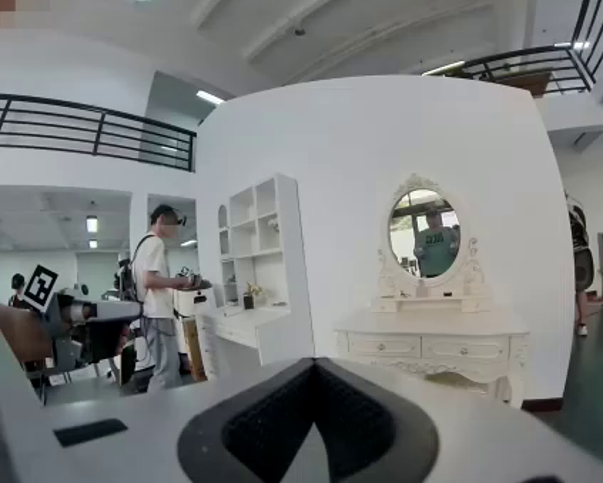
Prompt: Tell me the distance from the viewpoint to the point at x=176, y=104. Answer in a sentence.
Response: Measured from the camera, the point at x=176, y=104 is 12.6 ft away.

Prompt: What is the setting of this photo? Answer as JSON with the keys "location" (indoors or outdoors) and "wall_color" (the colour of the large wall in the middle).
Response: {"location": "indoors", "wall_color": "white"}

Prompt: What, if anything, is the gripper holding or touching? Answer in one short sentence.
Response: The gripper does not appear to be holding or touching anything.

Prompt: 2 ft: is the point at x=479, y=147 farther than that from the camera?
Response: Yep.

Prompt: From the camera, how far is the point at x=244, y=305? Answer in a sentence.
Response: In camera coordinates, the point at x=244, y=305 has a depth of 6.4 ft.

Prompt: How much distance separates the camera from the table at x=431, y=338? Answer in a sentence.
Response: Relative to the camera, the table at x=431, y=338 sits at a depth of 2.8 ft.

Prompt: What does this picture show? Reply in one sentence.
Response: A wide-angle view of an indoor space with a white vanity table and oval mirror, a white desk with shelves, and a person in a white T-shirt standing to the left.

